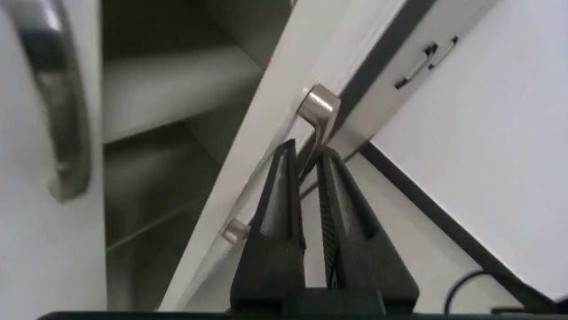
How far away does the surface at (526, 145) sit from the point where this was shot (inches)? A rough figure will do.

Around 40 in

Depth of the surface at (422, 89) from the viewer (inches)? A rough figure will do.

Around 45 in

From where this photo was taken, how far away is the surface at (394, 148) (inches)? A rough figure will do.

Around 51 in

